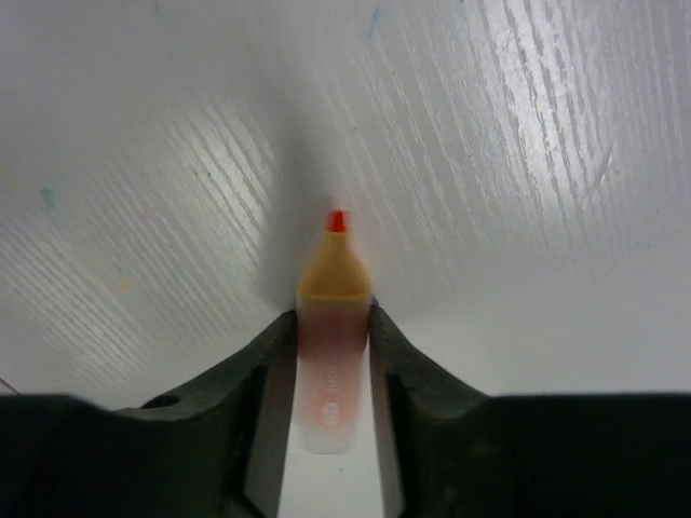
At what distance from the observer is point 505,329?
14.7 centimetres

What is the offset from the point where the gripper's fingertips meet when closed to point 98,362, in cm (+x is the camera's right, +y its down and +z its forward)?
(-8.9, 1.9, 1.1)

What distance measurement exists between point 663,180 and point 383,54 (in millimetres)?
86

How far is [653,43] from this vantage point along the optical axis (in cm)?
10.1

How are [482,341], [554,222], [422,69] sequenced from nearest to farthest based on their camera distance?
[422,69] → [554,222] → [482,341]

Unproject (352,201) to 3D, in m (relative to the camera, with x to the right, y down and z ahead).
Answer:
(0.001, -0.018, 0.124)

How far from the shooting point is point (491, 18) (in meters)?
0.10

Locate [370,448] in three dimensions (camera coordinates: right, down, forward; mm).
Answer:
(10, 79, 181)

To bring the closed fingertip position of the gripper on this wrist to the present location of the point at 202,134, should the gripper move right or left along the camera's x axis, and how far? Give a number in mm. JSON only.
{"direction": "left", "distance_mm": 34}

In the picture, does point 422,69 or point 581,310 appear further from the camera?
point 581,310

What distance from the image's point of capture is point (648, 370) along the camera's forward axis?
0.510 feet

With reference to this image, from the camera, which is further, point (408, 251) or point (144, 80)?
point (408, 251)

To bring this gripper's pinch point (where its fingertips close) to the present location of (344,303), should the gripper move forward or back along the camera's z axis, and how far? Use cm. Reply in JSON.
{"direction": "back", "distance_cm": 2.0}

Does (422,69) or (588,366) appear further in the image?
(588,366)

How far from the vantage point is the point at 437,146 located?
115 millimetres

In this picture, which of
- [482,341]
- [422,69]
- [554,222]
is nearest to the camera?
[422,69]

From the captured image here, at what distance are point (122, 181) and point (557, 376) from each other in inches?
6.36

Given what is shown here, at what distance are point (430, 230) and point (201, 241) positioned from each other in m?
0.07

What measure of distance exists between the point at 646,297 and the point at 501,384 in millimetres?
57

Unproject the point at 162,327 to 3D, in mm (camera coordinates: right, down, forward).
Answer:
(-66, 23, 151)

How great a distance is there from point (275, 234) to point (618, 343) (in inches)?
4.90

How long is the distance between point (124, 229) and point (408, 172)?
0.09 meters

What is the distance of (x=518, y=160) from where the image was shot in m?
0.12

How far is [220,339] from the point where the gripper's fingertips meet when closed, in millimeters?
41

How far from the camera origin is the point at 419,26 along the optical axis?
10.0 cm

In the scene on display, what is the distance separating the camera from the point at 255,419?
0.08m

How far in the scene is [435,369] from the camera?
0.09 m
